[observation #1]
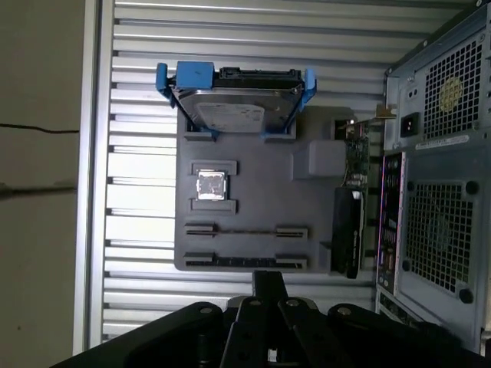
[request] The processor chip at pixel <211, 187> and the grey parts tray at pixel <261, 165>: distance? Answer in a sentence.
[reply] The vector from the processor chip at pixel <211, 187> to the grey parts tray at pixel <261, 165> has a length of 6.6cm.
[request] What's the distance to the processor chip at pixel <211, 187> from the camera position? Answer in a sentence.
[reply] As far as I can tell, the processor chip at pixel <211, 187> is 36.0cm from the camera.
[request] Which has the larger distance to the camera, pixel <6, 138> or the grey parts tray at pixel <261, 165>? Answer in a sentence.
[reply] In this photo, of pixel <6, 138> and the grey parts tray at pixel <261, 165>, the more distant one is pixel <6, 138>.
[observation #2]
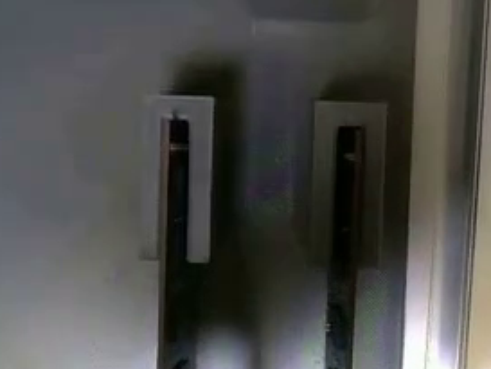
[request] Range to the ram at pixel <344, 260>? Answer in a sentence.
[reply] From the viewpoint of this photo, the ram at pixel <344, 260> is 15.9cm away.
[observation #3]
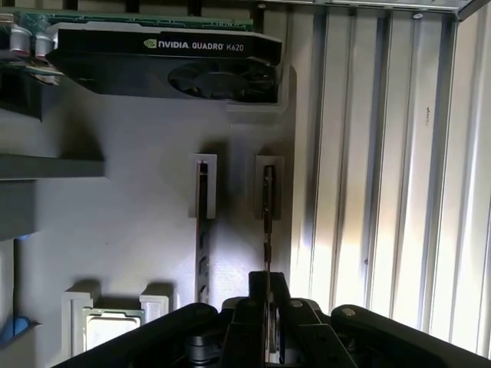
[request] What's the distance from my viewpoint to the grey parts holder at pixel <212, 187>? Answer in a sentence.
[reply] The distance from the camera to the grey parts holder at pixel <212, 187> comes out to 16.7cm.
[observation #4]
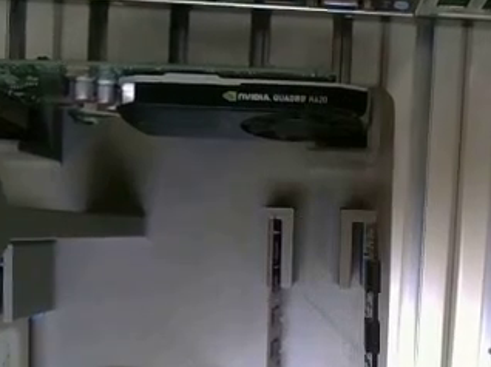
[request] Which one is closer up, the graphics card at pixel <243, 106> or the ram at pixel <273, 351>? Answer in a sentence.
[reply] From the camera's viewpoint, the closer of the graphics card at pixel <243, 106> and the ram at pixel <273, 351> is the graphics card.
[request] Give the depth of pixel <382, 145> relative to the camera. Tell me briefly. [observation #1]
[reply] The distance from the camera to pixel <382, 145> is 37.9cm.
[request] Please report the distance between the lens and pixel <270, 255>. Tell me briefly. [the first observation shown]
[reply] The distance from the camera to pixel <270, 255> is 37.3cm.
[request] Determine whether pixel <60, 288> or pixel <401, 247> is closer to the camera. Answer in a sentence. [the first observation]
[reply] Looking at pixel <60, 288> and pixel <401, 247>, what sits nearer the lens is pixel <401, 247>.
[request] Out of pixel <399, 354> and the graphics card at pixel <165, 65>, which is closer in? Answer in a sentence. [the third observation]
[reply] Between pixel <399, 354> and the graphics card at pixel <165, 65>, the one closer to the camera is pixel <399, 354>.
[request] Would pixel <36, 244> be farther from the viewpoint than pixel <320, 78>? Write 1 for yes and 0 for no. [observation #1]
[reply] 1
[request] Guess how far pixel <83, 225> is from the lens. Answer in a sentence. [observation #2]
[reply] As far as I can tell, pixel <83, 225> is 17.4cm from the camera.
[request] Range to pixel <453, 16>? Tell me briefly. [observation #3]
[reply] Pixel <453, 16> is at a depth of 18.3cm.
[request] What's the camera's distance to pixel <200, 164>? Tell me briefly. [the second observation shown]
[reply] Pixel <200, 164> sits 14.8cm from the camera.
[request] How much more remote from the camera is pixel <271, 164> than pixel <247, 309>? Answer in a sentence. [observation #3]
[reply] Compared with pixel <247, 309>, pixel <271, 164> is farther from the lens by 6.1cm.
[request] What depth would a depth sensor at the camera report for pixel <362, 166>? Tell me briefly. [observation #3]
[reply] The depth at pixel <362, 166> is 19.0cm.
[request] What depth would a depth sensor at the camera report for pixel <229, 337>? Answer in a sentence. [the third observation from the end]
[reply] As far as I can tell, pixel <229, 337> is 17.3cm from the camera.
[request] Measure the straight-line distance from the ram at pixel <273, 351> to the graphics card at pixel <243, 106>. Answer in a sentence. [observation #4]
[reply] Measured in 3D, the distance from the ram at pixel <273, 351> to the graphics card at pixel <243, 106> is 11.7cm.
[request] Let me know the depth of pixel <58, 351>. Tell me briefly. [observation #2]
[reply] The range from the camera to pixel <58, 351> is 17.7cm.
